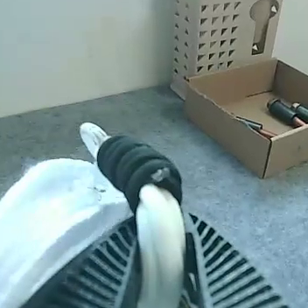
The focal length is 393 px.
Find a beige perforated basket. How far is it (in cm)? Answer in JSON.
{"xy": [225, 28], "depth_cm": 57.0}
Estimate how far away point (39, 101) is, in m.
0.536
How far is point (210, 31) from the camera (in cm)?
55.9
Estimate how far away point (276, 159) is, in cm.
46.4
